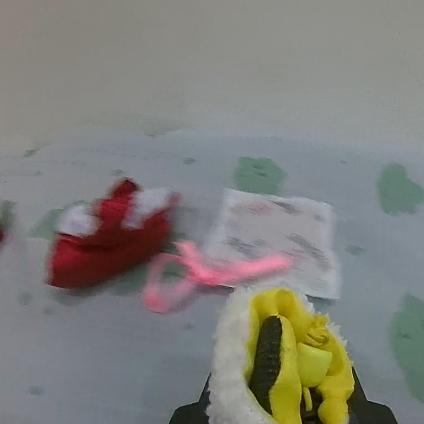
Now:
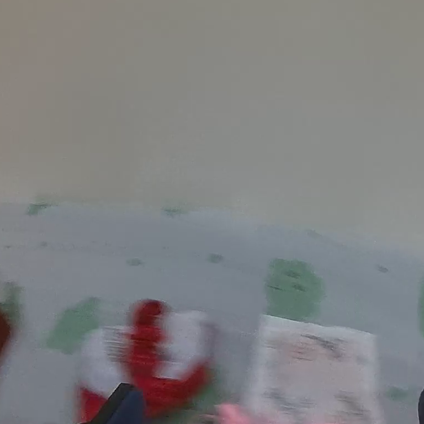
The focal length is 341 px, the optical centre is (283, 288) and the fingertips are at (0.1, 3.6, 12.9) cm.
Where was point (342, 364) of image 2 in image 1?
[298, 217]
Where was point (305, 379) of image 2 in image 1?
[261, 227]
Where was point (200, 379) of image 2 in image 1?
[164, 236]
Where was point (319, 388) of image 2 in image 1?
[275, 234]
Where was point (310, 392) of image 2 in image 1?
[265, 236]
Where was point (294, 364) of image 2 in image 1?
[251, 217]
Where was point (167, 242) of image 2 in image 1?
[147, 155]
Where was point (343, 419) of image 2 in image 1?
[297, 256]
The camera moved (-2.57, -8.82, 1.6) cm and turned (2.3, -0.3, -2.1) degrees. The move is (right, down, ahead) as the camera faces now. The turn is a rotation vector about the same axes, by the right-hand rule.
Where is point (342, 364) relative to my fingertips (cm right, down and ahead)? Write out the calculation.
Same point in image 1: (298, 217)
Lens distortion: small
Corrected for the turn = (298, 217) rotated by (-2.3, 0.3, 2.1) degrees = (302, 232)
Parallax in y = 232 − 364 = -132 px
Pixels from centre = 232 − 288 = -56 px
Depth = (focal length × move down − pixels from centre × move ahead) ÷ parallax = (341 × (-8.82) − (-56) × 1.6) ÷ (-132) = (-3007.62 − (-89.6)) ÷ (-132) = -2918.02 ÷ (-132) = 22.1 cm
Right of the camera ≈ 3.9 cm
Down from the camera ≈ 5.1 cm
Offset = (right, down, depth) − fingertips = (3.9, 5.1, 22.1) − (0.1, 3.6, 12.9) = (3.8, 1.5, 9.2) cm
Would the fingertips close on that exact spot? no
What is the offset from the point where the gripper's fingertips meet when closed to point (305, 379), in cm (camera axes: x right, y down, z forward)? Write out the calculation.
Same point in image 1: (261, 227)
Lens distortion: small
Corrected for the turn = (261, 227) rotated by (-2.3, 0.3, 2.1) degrees = (265, 240)
Parallax in y = 240 − 379 = -139 px
Pixels from centre = 240 − 288 = -48 px
Depth = (focal length × move down − pixels from centre × move ahead) ÷ parallax = (341 × (-8.82) − (-48) × 1.6) ÷ (-139) = (-3007.62 − (-76.8)) ÷ (-139) = -2930.82 ÷ (-139) = 21.1 cm
Right of the camera ≈ 1.4 cm
Down from the camera ≈ 5.8 cm
Offset = (right, down, depth) − fingertips = (1.4, 5.8, 21.1) − (0.1, 3.6, 12.9) = (1.3, 2.2, 8.2) cm
Would the fingertips close on that exact spot? no
